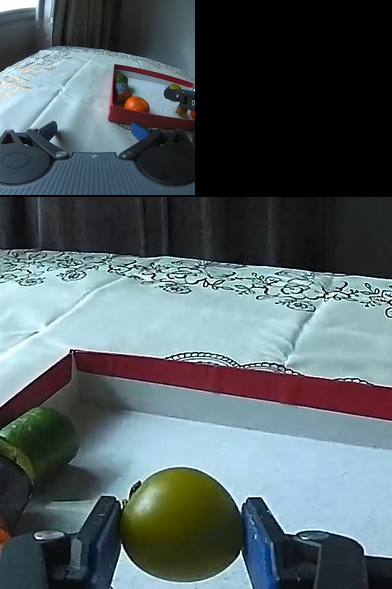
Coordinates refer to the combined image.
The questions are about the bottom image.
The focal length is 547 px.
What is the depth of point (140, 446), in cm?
28.8
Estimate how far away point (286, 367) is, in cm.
36.7
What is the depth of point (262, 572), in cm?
9.7
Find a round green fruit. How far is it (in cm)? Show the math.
Pixel: (179, 525)
Endpoints: (181, 467), (181, 582)
Size in the image = 582 - 467 = 115 px
Real size ≈ 2.8 cm
Distance = focal length * real size / size in the image = 547 * 2.8 / 115 = 13.3 cm
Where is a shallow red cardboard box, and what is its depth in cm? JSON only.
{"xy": [332, 398], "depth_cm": 27.9}
